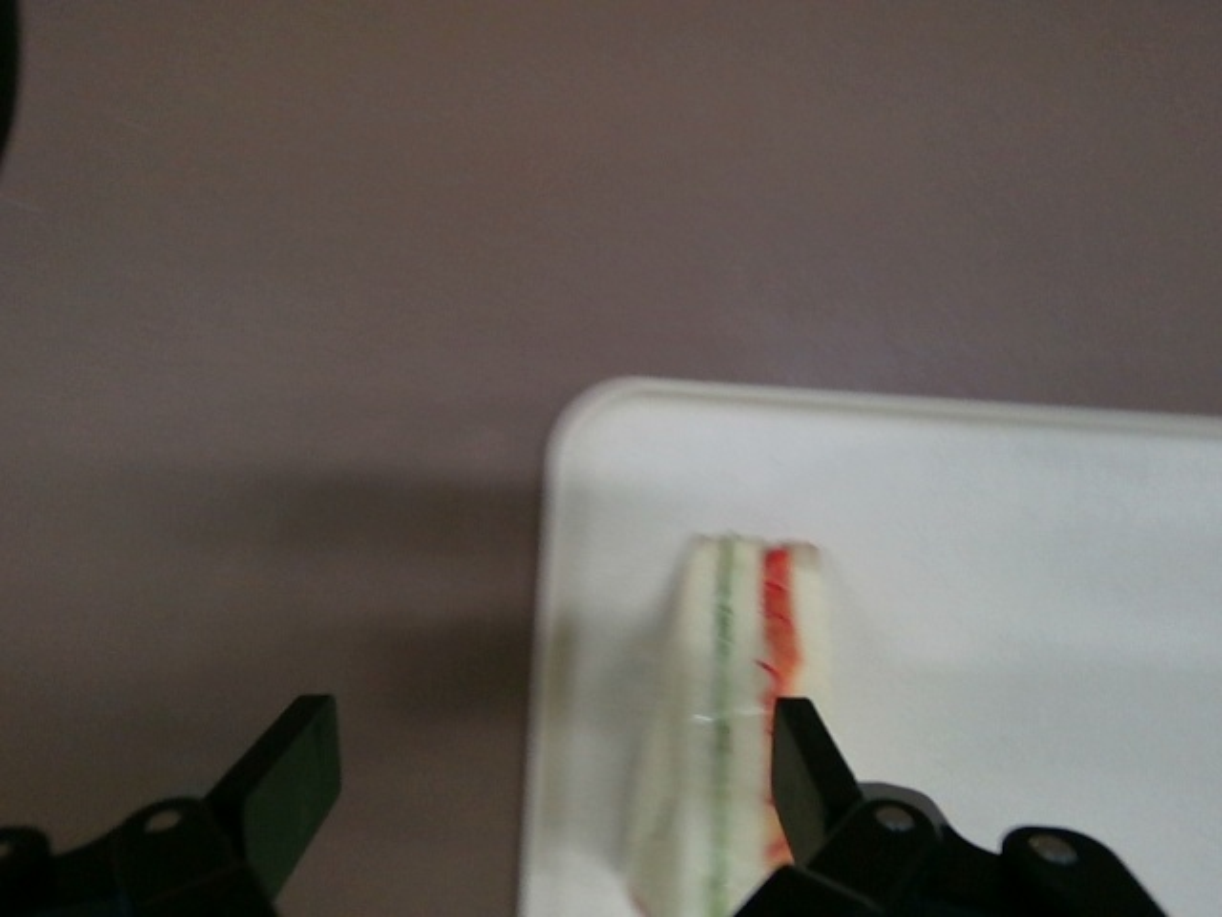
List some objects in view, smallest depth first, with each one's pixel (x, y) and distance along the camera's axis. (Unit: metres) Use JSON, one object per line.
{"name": "wrapped sandwich", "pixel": [747, 627], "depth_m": 0.267}
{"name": "white plastic tray", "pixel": [1026, 602], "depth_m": 0.290}

